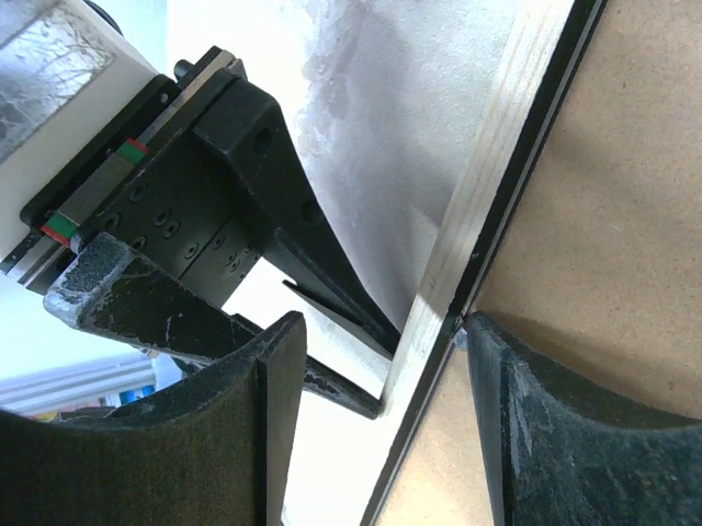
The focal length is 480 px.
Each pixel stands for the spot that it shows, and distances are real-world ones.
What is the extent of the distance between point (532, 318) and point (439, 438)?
0.071 m

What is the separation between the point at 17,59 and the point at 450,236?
0.371ft

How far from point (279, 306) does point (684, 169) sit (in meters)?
0.253

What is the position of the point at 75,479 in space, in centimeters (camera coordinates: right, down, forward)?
(-2.6, 2.1, 4.7)

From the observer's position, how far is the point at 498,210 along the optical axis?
12.9 cm

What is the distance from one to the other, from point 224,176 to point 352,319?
2.77 inches

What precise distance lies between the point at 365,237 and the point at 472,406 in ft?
0.294

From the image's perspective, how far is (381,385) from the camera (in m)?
0.221

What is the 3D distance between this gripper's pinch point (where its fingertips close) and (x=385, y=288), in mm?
59

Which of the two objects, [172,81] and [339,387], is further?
[339,387]

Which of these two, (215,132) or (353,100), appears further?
(353,100)

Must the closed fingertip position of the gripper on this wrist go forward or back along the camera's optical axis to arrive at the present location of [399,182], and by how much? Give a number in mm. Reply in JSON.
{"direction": "forward", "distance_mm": 39}

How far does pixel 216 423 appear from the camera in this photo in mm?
74

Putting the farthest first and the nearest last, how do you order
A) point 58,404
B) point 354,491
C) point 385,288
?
1. point 58,404
2. point 354,491
3. point 385,288

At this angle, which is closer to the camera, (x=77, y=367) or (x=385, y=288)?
(x=385, y=288)

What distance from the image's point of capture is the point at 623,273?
0.107 metres

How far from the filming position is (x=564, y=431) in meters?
0.063

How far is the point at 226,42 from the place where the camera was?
326 millimetres

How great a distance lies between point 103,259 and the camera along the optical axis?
0.373ft

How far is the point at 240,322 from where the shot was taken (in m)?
0.150

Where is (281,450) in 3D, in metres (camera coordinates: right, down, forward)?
(-0.016, 0.045, 0.115)

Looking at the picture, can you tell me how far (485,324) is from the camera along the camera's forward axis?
0.124 metres

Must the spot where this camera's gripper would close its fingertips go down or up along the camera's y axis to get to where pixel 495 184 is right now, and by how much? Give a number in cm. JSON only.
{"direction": "up", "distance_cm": 3.9}

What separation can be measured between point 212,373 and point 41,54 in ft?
0.269

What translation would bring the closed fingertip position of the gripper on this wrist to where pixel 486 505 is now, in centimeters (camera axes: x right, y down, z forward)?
(3.6, 6.7, 1.1)

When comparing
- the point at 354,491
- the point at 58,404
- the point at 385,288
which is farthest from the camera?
the point at 58,404

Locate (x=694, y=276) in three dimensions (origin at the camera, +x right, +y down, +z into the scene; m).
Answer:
(0.074, 0.003, 0.095)
